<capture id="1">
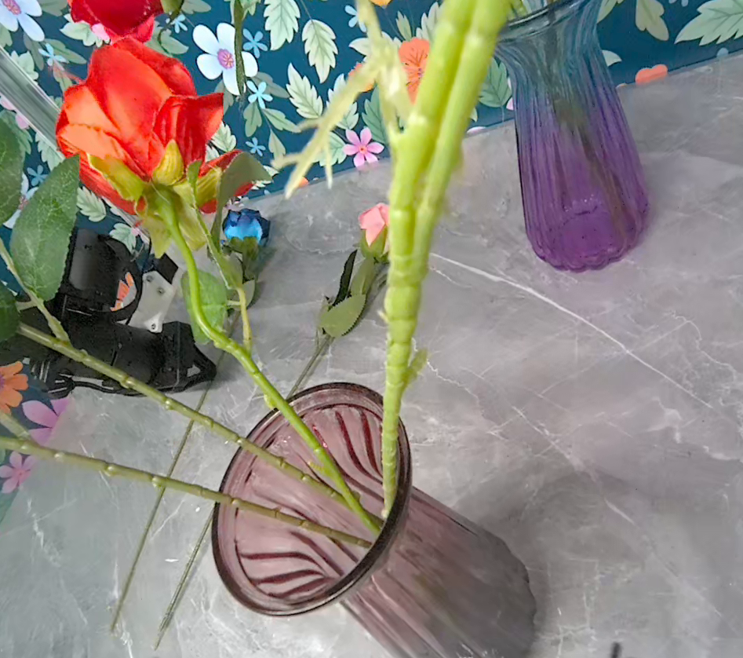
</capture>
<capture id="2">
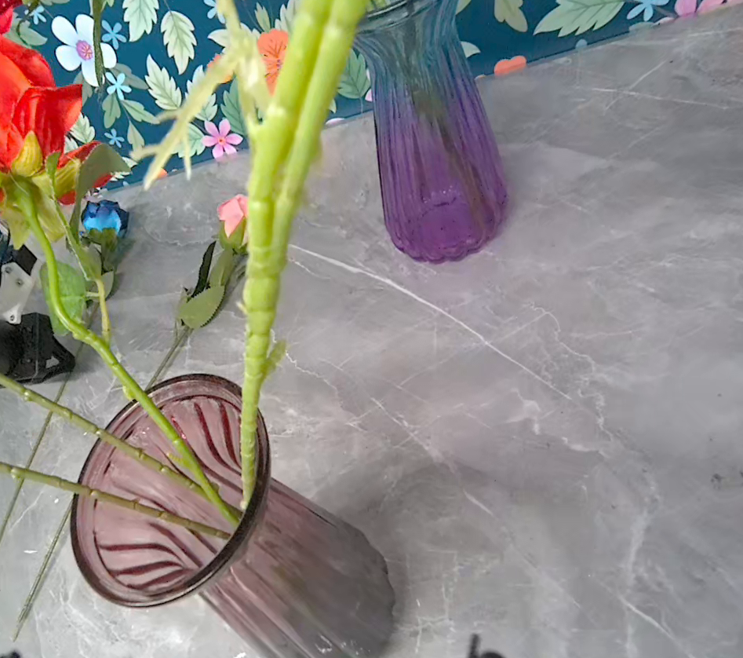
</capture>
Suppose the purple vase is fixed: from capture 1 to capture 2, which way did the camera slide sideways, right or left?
right
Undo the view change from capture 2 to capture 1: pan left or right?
right
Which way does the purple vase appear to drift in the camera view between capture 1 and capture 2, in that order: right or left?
left
